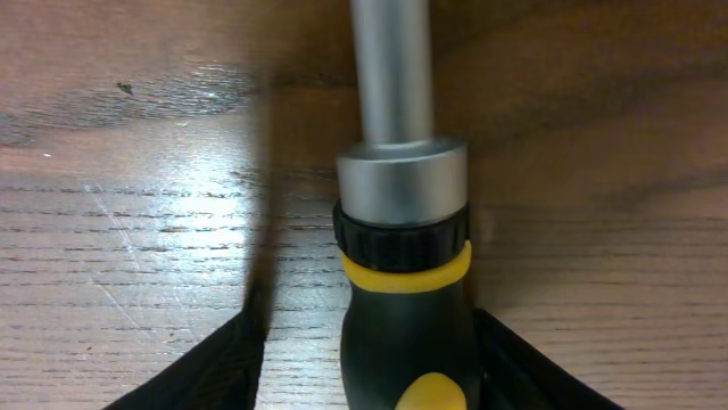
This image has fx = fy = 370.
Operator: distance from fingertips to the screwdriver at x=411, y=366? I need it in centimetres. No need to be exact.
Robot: Approx. 3 cm
